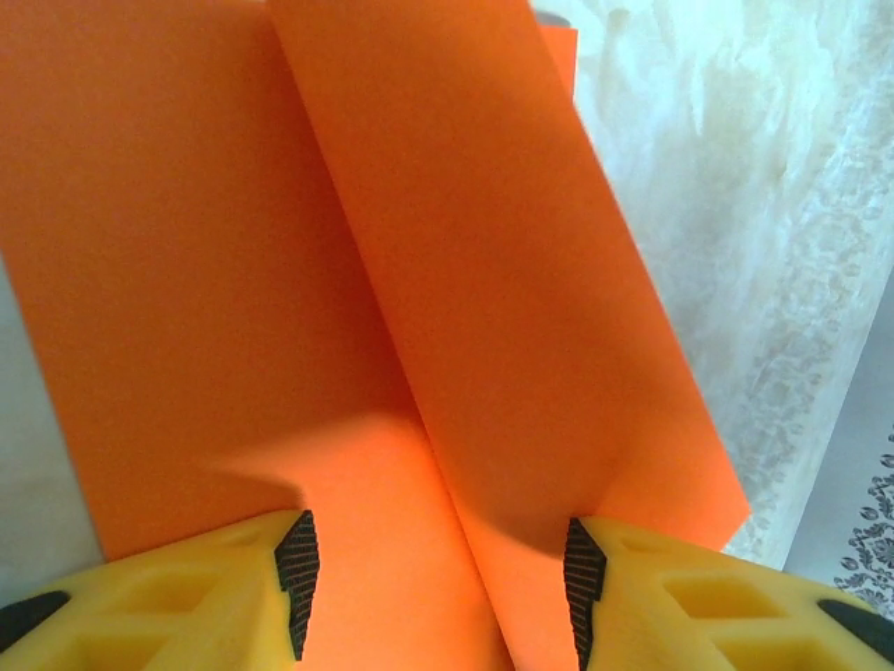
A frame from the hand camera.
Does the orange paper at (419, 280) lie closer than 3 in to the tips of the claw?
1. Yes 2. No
1
